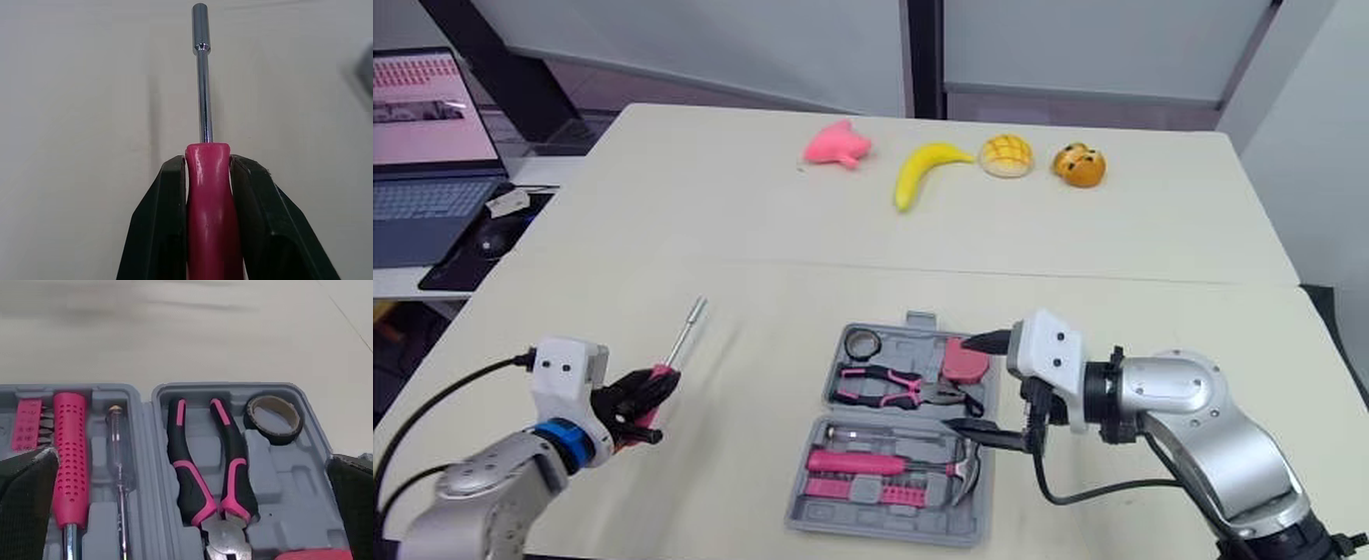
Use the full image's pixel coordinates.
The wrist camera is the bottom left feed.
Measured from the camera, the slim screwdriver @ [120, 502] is 228 mm away.
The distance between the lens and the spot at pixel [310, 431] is 284 mm.
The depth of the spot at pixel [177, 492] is 237 mm.
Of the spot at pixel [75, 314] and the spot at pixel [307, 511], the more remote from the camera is the spot at pixel [75, 314].
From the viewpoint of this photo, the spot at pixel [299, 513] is 243 mm away.
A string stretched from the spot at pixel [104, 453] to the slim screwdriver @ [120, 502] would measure 40 mm.
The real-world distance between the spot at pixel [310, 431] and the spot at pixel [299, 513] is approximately 67 mm.
